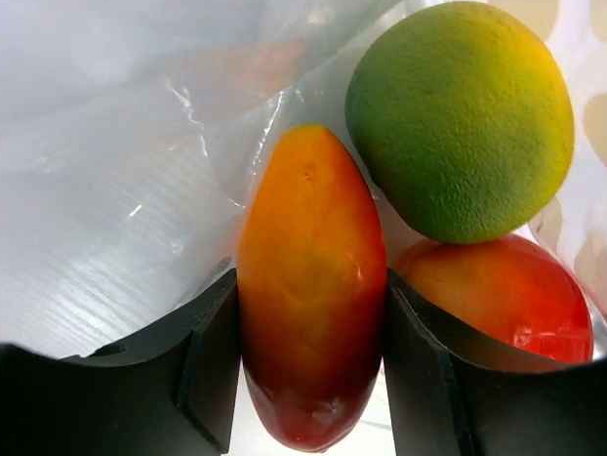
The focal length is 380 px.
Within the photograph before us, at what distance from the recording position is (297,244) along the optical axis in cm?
10.6

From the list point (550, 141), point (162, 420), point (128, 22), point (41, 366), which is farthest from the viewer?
point (128, 22)

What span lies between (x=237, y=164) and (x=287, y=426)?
9.2 centimetres

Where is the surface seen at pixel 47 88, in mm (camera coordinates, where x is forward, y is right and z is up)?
(124, -83, 45)

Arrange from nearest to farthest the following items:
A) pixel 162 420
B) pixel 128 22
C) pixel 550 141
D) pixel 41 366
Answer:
pixel 41 366 < pixel 162 420 < pixel 550 141 < pixel 128 22

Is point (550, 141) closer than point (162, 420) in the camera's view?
No

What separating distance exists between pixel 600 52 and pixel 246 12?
0.17 metres

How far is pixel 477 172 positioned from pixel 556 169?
24mm

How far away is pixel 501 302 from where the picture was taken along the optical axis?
0.11 meters

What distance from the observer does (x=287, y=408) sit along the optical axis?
0.376 feet

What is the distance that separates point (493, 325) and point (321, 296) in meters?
0.05

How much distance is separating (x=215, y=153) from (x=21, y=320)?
0.10 meters

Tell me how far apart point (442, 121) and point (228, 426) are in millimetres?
107

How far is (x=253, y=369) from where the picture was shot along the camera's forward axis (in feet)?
0.40

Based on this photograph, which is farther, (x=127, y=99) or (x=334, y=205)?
(x=127, y=99)

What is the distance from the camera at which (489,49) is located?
9.9 centimetres

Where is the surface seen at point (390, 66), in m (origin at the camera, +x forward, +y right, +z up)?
(0.110, 0.025, 0.047)

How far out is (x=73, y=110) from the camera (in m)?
0.13

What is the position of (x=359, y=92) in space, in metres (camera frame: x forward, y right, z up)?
(0.120, 0.018, 0.043)

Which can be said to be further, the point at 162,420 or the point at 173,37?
the point at 173,37

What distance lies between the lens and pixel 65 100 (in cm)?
12.6

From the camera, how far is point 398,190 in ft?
0.39

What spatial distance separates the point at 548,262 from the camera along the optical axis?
124mm
